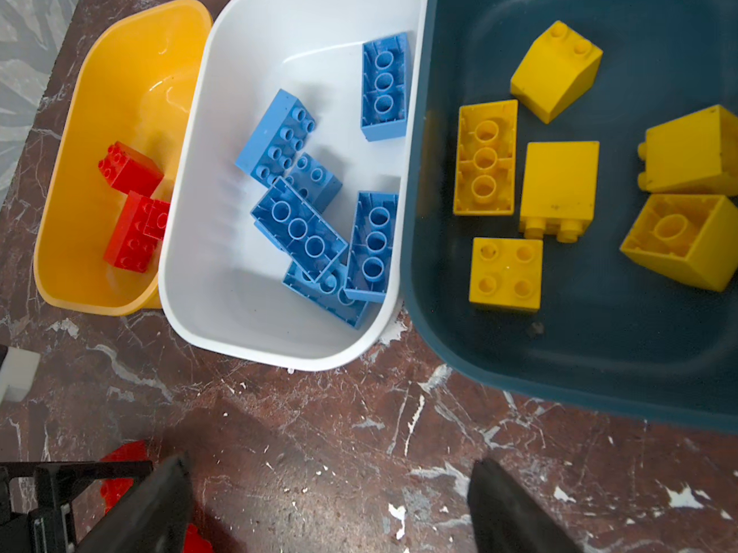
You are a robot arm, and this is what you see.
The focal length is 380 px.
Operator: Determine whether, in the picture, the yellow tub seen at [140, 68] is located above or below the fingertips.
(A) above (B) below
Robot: (A) above
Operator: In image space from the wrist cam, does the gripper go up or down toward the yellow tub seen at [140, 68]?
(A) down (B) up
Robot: (B) up
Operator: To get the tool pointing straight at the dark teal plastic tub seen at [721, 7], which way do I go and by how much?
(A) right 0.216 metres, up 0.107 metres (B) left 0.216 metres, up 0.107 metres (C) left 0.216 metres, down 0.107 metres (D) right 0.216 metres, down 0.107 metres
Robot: (A) right 0.216 metres, up 0.107 metres
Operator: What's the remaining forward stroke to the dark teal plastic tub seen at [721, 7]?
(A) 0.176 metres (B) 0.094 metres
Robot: (A) 0.176 metres
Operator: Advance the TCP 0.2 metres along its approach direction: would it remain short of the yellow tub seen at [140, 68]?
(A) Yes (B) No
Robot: (A) Yes
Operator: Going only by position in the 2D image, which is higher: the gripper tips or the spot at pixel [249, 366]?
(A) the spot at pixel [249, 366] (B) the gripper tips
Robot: (A) the spot at pixel [249, 366]
